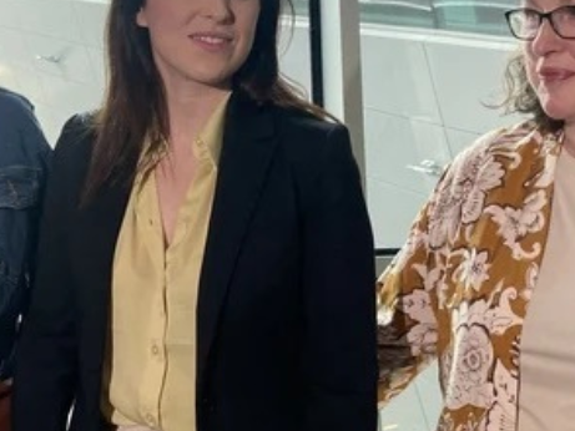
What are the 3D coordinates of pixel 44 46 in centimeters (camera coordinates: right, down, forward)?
(-67, -46, 312)

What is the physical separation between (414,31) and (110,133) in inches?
81.6

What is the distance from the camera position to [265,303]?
1.52 meters

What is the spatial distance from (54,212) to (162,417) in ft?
1.05

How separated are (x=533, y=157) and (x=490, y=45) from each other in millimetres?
1944

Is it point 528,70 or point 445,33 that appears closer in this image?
point 528,70

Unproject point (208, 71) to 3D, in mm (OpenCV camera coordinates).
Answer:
(-106, -194, 1543)

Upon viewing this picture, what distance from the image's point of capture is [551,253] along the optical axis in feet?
5.46

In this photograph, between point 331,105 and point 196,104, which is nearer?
point 196,104

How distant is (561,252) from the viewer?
1.66 m

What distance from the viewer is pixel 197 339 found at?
1.49m

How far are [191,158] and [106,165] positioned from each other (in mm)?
119

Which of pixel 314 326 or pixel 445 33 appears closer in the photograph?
pixel 314 326

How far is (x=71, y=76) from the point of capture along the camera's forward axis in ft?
10.3

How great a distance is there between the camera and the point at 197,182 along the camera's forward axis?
5.16 feet

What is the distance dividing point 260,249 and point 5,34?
180 centimetres

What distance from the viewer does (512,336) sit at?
1.63 meters

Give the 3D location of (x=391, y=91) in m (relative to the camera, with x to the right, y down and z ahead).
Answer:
(0.31, -0.37, 3.49)

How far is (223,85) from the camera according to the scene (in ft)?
5.30

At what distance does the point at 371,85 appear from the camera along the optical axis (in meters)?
3.46

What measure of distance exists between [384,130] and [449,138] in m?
0.23
